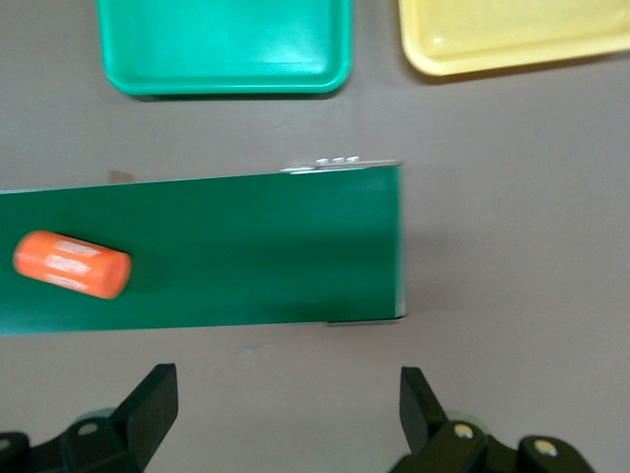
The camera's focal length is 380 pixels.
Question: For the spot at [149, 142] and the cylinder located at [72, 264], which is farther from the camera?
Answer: The spot at [149, 142].

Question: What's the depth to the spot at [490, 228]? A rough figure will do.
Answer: Roughly 17 inches.

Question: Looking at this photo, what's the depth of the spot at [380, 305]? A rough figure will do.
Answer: Roughly 15 inches.

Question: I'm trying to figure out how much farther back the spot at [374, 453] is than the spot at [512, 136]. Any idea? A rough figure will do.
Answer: Roughly 3 inches.

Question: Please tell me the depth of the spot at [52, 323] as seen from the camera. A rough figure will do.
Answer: Roughly 15 inches.

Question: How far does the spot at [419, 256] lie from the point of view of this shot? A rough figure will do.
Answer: Roughly 17 inches.

